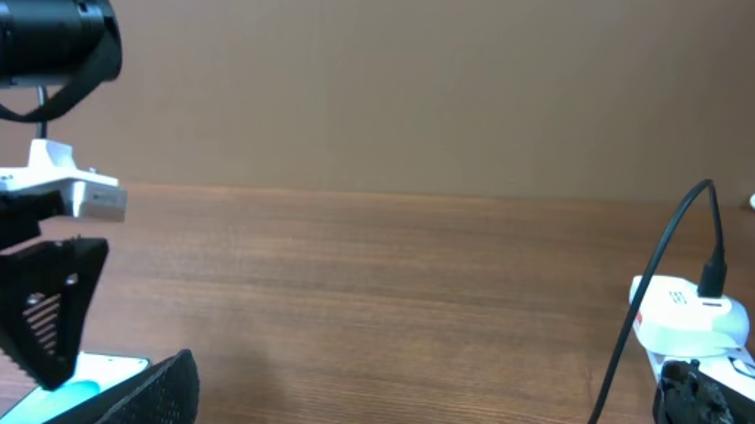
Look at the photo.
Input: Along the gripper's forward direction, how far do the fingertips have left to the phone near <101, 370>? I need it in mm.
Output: 192 millimeters
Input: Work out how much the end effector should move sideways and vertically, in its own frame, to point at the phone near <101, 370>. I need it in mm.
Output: 242 millimeters left; 183 millimeters down
